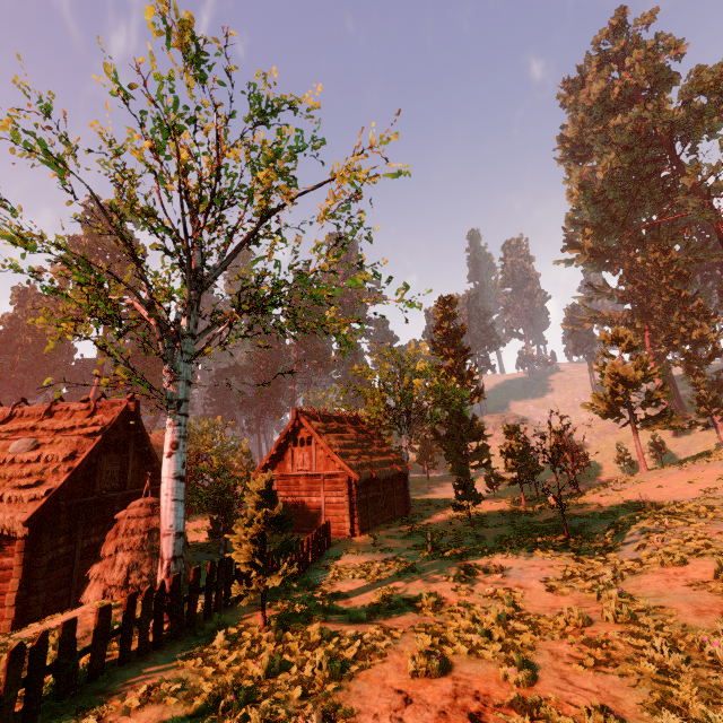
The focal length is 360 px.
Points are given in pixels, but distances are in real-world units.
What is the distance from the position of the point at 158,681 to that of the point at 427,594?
7.83 metres

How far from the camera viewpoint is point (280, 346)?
7656 cm

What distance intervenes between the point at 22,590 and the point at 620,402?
120 feet

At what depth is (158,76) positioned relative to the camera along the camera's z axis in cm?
755

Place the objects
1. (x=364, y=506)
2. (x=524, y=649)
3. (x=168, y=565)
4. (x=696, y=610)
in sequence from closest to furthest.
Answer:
(x=524, y=649)
(x=696, y=610)
(x=168, y=565)
(x=364, y=506)

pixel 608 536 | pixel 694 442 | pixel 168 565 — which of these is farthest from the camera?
pixel 694 442

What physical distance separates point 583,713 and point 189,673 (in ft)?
22.1

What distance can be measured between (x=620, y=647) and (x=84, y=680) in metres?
9.80

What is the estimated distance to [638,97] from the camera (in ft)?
176

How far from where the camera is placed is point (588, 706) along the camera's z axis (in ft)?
16.7

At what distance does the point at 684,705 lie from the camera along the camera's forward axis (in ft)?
16.0

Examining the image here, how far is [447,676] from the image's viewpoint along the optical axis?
20.7 ft

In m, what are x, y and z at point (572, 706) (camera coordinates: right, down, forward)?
(2.99, 4.90, 5.14)

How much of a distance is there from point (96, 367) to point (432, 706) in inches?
3405

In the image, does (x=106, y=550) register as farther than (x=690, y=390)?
No

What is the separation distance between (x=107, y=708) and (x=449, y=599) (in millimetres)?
9317

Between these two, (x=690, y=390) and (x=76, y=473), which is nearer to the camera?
(x=76, y=473)

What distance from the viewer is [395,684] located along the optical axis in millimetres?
6211

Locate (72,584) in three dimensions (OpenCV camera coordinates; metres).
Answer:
(-10.52, 8.13, 13.17)

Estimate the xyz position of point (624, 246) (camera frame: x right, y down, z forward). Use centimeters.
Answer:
(3985, -1740, 5484)

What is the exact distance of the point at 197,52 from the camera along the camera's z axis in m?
8.99

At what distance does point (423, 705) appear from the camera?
546 centimetres

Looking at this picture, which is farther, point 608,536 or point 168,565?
point 608,536
